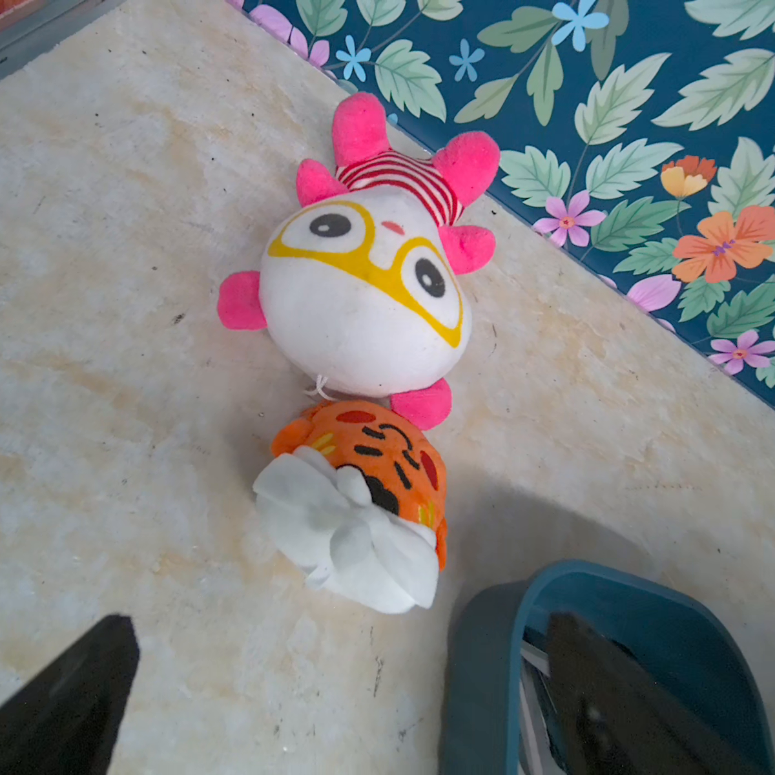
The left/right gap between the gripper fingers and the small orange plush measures 0.7 cm to the right.
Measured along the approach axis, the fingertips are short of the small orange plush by 11.4 cm.
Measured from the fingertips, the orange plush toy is 8.9 cm away.
